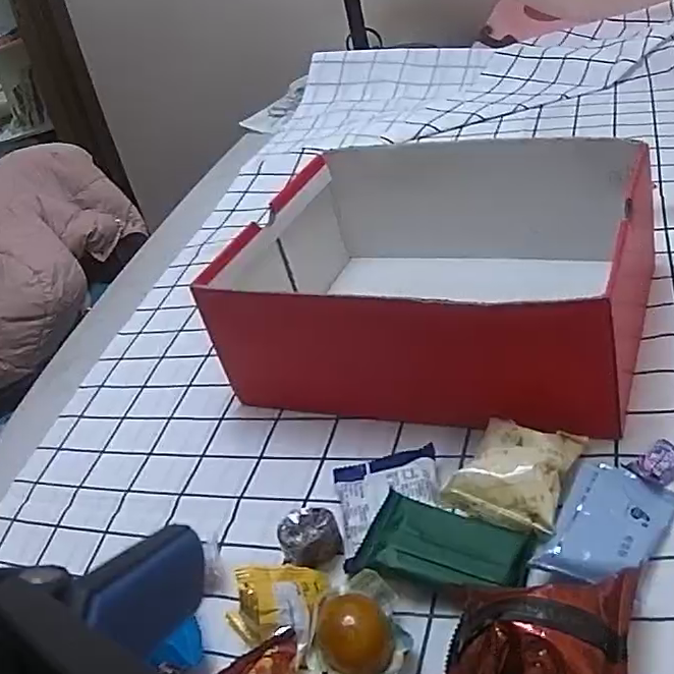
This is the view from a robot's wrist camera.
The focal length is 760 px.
Question: With x set to the red-brown foil pack located at (546, 642)'s center column, would img[:, x:] contain the green pack located at (415, 542)'s center?
Answer: no

Question: Shifting my gaze from the green pack located at (415, 542) to the red-brown foil pack located at (546, 642) in this shot, do my eyes move left or right?
Answer: right

